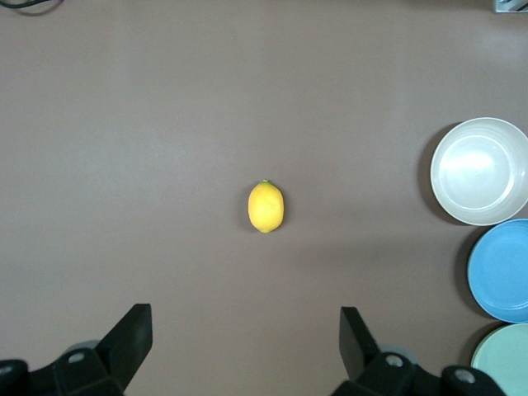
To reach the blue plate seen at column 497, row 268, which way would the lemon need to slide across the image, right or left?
Right.

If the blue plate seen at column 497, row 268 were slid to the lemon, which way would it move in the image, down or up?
Up.

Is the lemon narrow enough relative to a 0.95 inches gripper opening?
No.

